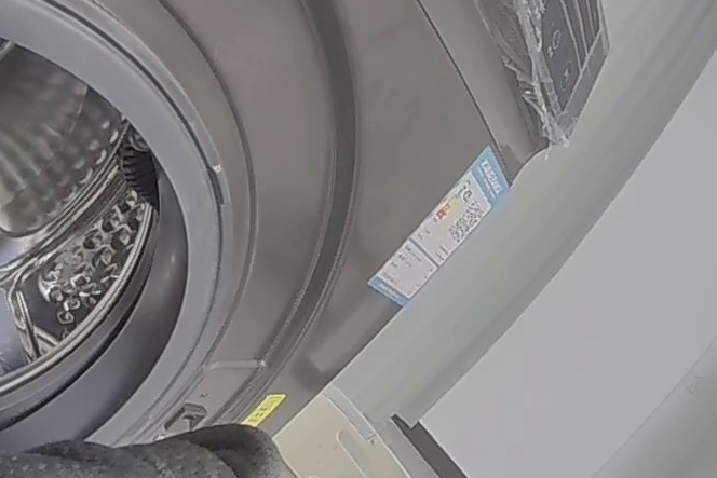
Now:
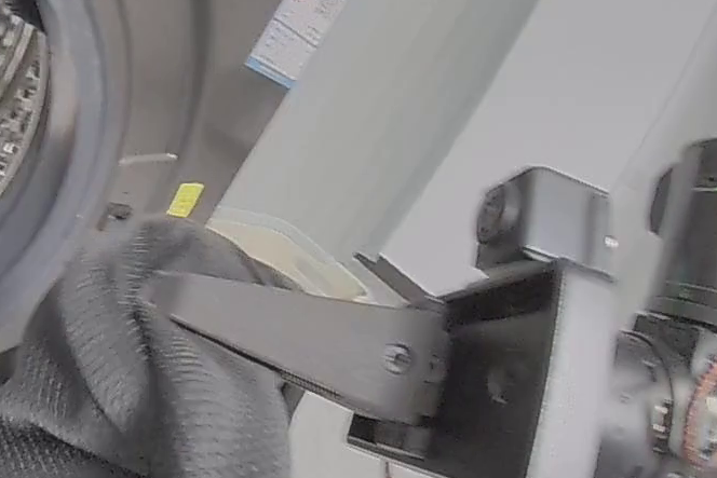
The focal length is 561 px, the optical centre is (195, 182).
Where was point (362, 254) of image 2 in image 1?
[401, 417]
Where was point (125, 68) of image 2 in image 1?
[238, 273]
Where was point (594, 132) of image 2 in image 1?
[662, 329]
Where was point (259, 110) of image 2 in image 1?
[364, 324]
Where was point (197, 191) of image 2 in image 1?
[276, 402]
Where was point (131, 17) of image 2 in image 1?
[259, 222]
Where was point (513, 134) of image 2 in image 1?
[579, 319]
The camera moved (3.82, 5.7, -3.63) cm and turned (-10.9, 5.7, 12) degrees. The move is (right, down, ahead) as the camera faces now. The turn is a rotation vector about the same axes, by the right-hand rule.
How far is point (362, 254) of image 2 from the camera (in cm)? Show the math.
Same point in image 1: (401, 417)
Lens distortion: too large to triangulate
Estimated depth ~ 238.4 cm
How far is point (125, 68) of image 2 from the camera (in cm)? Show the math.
Same point in image 1: (238, 273)
Lens distortion: small
Corrected for the turn = (238, 273) rotated by (10.9, -5.7, -12) degrees = (189, 161)
Parallax in y = 161 - 68 = 93 px
Pixels from centre = 161 - 182 = -21 px
Depth = (focal length * move down - pixels from centre * move ahead) / parallax = (561 * 5.7 - (-21) * (-3.63)) / 93 = (3197.7 - 76.23) / 93 = 3121.47 / 93 = 33.6 cm
